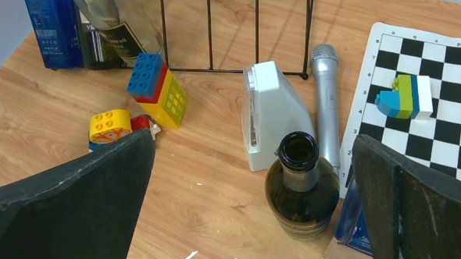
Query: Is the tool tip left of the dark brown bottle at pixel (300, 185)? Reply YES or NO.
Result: YES.
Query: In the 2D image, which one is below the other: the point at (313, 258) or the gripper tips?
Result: The point at (313, 258).
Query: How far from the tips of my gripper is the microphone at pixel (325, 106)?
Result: About 394mm.
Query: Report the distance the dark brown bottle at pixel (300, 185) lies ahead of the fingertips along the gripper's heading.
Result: About 37mm.
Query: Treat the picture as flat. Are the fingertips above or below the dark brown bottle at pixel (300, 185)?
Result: Above.
